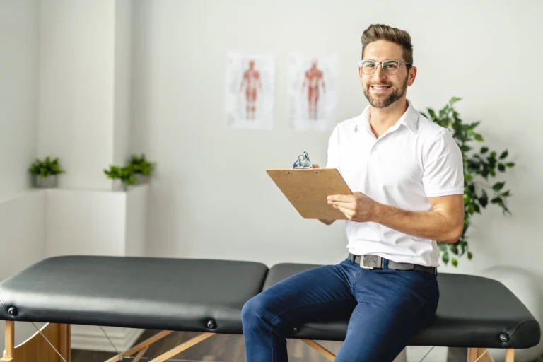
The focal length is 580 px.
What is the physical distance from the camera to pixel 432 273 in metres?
1.86

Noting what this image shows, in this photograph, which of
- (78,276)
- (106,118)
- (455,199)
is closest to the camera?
(455,199)

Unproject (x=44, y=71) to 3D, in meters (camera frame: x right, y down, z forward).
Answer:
(-1.27, -0.61, 3.27)

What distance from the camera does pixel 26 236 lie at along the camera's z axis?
9.88 feet

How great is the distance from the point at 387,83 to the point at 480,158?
5.18 feet

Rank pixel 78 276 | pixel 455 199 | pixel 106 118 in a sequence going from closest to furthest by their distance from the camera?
pixel 455 199 < pixel 78 276 < pixel 106 118

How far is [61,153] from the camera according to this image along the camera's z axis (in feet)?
10.8

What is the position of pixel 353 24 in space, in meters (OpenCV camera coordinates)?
(0.47, -0.90, 3.36)

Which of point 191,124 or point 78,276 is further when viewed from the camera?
point 191,124

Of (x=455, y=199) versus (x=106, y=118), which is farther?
(x=106, y=118)

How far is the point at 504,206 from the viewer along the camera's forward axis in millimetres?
3215

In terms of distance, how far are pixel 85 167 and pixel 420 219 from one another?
7.08 feet

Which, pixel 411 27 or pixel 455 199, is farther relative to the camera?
pixel 411 27

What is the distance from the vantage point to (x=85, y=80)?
3.26m

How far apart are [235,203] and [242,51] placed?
0.90 metres

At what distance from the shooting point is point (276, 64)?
3.42 meters

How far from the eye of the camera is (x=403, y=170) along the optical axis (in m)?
1.85

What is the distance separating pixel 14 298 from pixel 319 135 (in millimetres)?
1968

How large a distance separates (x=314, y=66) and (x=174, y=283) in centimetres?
176

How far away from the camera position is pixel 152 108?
11.6ft

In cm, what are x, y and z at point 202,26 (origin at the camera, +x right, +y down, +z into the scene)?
(-41, -91, 345)

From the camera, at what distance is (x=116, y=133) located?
331 centimetres

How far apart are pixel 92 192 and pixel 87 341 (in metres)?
0.81
